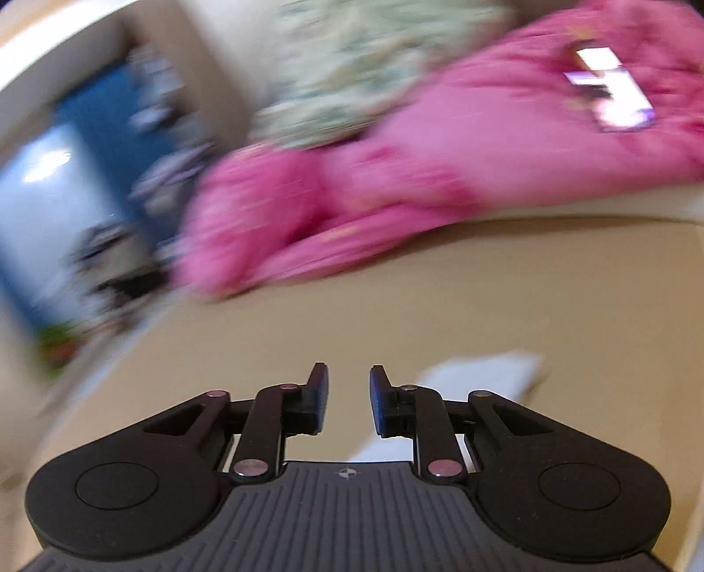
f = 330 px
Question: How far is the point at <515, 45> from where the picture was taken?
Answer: 34.0 centimetres or so.

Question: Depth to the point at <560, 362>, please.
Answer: I'd estimate 26.9 centimetres.

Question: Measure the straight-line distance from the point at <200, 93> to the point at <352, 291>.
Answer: It comes to 193.1 centimetres.

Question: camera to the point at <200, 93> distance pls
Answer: About 165.4 centimetres.

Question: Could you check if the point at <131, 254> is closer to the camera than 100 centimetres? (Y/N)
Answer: N

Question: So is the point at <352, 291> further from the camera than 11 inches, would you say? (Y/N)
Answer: Y

